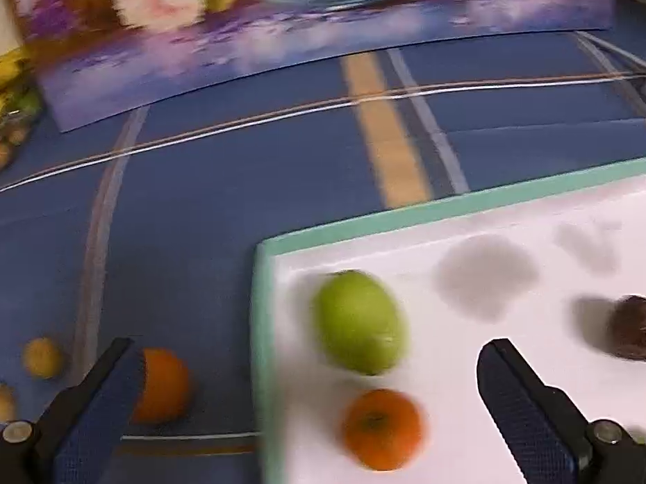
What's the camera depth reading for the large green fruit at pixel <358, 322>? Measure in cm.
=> Roughly 17.7 cm from the viewpoint.
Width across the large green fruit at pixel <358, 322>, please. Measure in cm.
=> My estimate is 3.6 cm.
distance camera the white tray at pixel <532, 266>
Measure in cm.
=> The depth is 21.0 cm.
